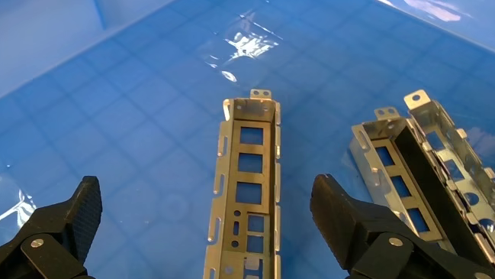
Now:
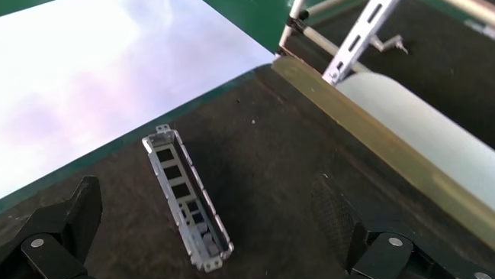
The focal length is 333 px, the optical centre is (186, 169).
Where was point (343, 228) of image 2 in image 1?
on the gripper
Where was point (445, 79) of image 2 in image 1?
out of view
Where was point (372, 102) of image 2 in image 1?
out of view
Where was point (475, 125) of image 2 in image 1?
out of view
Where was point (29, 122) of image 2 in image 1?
out of view
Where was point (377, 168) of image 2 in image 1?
out of view
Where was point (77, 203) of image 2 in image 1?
on the gripper
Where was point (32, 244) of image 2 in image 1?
on the gripper
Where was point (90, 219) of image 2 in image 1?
on the gripper
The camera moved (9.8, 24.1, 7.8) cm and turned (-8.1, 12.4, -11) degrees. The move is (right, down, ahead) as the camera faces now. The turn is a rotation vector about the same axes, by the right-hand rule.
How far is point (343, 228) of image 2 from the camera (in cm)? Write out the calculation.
In image 1: it moves with the camera, so can't triangulate
Estimated depth ≈ 13.0 cm
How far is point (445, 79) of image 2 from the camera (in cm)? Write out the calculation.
In image 1: out of view, so can't triangulate
Estimated depth ≈ 112.2 cm
